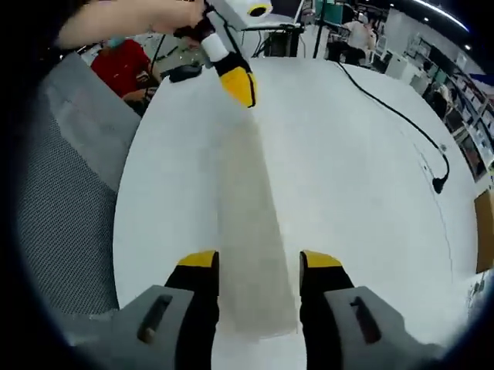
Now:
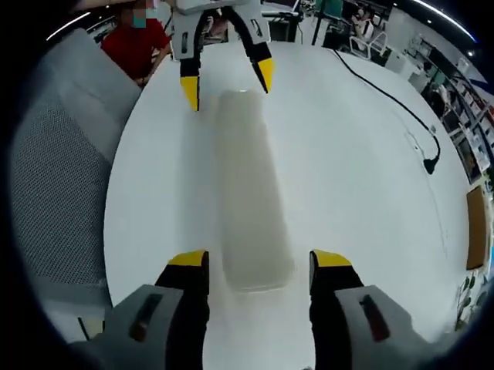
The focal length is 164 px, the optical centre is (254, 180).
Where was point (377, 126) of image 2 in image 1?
[384, 151]
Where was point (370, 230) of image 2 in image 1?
[375, 270]
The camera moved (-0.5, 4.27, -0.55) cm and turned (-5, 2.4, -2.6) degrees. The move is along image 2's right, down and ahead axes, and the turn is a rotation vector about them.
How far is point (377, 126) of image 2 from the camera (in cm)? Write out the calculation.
Same point in image 1: (384, 151)
Lens distortion: too large to triangulate
Depth by eye ≈ 23.9 cm
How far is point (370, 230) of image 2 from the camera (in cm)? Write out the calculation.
Same point in image 1: (375, 270)
Lens distortion: too large to triangulate
Depth by eye ≈ 15.6 cm
